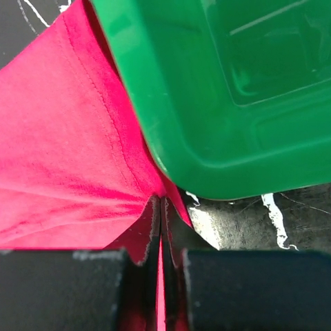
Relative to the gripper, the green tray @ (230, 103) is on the right.
